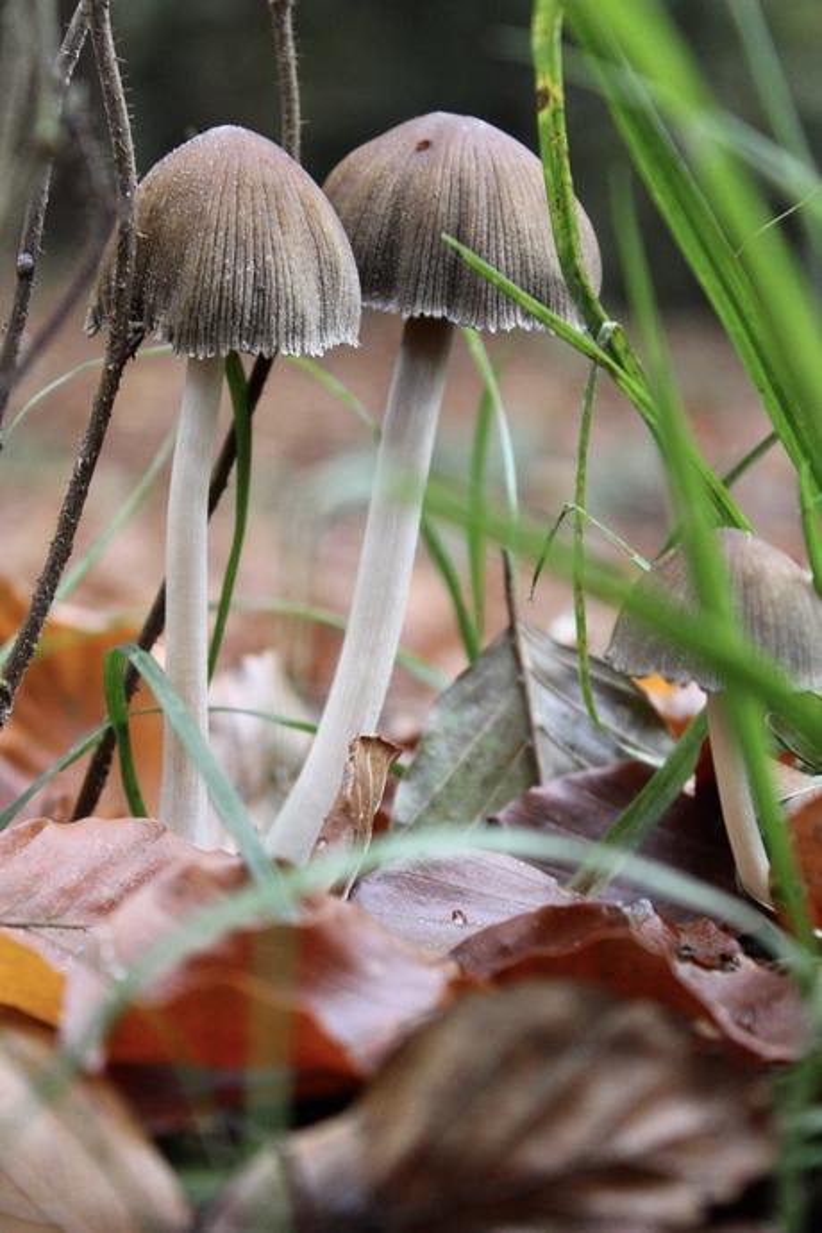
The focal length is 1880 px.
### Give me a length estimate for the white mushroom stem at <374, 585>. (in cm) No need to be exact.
7

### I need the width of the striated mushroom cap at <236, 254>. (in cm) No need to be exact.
3

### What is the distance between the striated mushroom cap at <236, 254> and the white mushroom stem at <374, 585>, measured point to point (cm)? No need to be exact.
5

